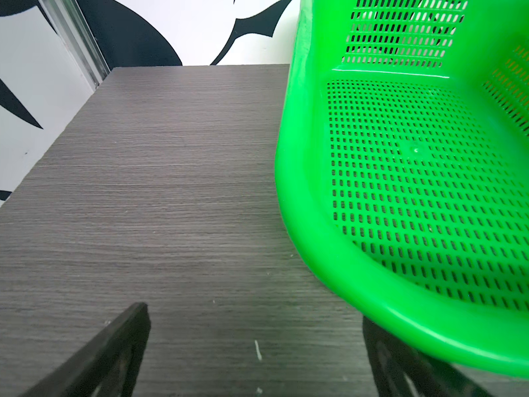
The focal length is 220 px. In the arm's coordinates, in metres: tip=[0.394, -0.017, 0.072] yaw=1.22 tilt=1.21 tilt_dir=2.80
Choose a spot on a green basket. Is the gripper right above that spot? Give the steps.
Green basket: pixel (419, 156)
Going straight down, the gripper lands at: (252, 342)
Offset right in the image ≈ 0.166 m
Offset up in the image ≈ 0.143 m
Image right, in the arm's axes = (cos(yaw), sin(yaw)) = (cos(1.22), sin(1.22)) = (0.344, 0.939)
Image up, in the arm's axes = (-sin(yaw), cos(yaw)) = (-0.939, 0.344)
Move = offset right · image right + offset up · image up = 0.166 · (0.344, 0.939) + 0.143 · (-0.939, 0.344) = (-0.077, 0.205) m
Goal = tip + move = (0.394, -0.017) + (-0.077, 0.205) = (0.317, 0.188) m
Distance to move = √((-0.077)² + 0.205²) = 0.219 m
Lined up (within 0.02 m)? 0.219 ≥ 0.02, so no
